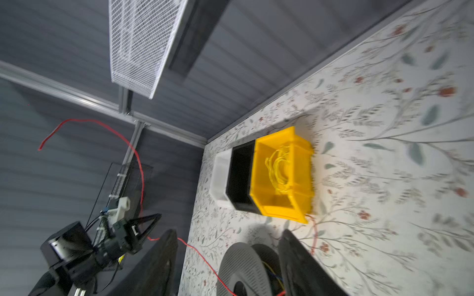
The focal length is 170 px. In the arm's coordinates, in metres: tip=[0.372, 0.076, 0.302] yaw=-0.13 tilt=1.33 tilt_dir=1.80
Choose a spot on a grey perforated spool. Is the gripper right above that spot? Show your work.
Grey perforated spool: at (241, 267)
Where the gripper would land: (402, 264)
Error right in the image ≈ -0.278 m
Error up in the image ≈ 0.012 m
Image right, in the arm's axes = (cos(yaw), sin(yaw)) = (cos(-0.13), sin(-0.13)) = (0.992, -0.130)
Image up, in the arm's axes = (-sin(yaw), cos(yaw)) = (0.130, 0.992)
Move = error right × image right + error up × image up = -0.278 × (0.992, -0.130) + 0.012 × (0.130, 0.992) = (-0.274, 0.048) m
New position = tip + move = (0.372, 0.076) + (-0.274, 0.048) = (0.098, 0.124) m
Distance to move = √((-0.274)² + 0.048²) = 0.278 m
Lined up (within 0.02 m)? 0.278 ≥ 0.02, so no
